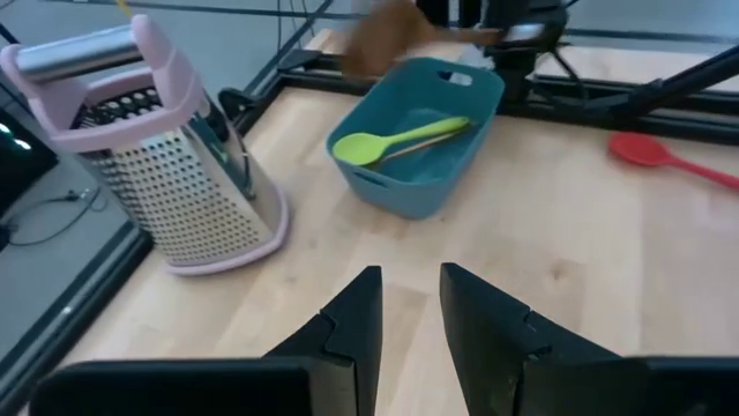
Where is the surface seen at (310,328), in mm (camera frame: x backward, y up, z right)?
(-68, -21, -11)

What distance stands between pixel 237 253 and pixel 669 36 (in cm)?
245.5

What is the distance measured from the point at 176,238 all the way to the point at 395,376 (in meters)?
0.262

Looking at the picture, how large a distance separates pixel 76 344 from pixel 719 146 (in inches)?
30.28

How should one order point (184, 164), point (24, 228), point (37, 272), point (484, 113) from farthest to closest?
point (24, 228), point (37, 272), point (484, 113), point (184, 164)

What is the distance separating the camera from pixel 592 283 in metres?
0.362

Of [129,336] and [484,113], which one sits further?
[484,113]

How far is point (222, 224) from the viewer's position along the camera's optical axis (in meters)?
0.385

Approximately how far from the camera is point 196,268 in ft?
1.374

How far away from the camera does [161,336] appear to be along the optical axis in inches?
15.82

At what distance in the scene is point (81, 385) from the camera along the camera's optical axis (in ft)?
0.118

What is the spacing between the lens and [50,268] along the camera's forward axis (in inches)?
62.95

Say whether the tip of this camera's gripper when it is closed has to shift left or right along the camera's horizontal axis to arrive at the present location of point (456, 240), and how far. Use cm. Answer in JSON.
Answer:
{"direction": "right", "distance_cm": 8.3}

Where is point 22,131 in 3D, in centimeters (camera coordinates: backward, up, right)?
(-184.5, 40.2, -174.6)

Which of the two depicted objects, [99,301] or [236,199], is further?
[99,301]

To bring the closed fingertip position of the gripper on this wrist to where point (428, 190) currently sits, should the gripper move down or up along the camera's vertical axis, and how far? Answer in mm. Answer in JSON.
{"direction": "up", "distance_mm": 41}

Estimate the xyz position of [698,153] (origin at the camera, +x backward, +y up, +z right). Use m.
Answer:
(-0.432, 0.069, 0.380)

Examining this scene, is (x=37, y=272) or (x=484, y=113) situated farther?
(x=37, y=272)

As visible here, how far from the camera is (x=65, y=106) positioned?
11.67 inches

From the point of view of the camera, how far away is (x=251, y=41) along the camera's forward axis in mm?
2606

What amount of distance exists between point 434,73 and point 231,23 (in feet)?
9.383

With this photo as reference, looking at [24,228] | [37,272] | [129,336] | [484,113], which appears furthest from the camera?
[24,228]

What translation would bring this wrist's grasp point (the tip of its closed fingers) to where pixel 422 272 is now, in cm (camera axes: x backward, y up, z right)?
(-28.9, -4.5, 4.2)

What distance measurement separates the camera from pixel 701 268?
13.92 inches

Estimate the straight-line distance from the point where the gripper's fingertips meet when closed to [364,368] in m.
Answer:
0.044

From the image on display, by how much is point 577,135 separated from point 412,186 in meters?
0.254

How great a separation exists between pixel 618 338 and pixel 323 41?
64.6 centimetres
